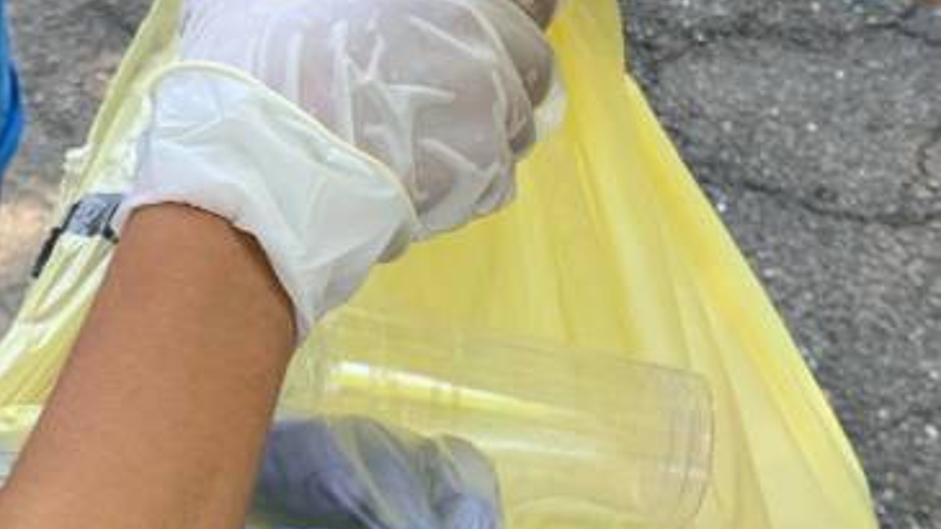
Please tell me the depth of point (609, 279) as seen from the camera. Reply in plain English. Close to 98.4 centimetres.
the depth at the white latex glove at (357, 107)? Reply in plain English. The white latex glove at (357, 107) sits about 79.4 centimetres away.
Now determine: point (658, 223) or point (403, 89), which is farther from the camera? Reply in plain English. Point (658, 223) is the more distant one.
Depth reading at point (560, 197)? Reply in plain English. The camera is 98.6 centimetres from point (560, 197).
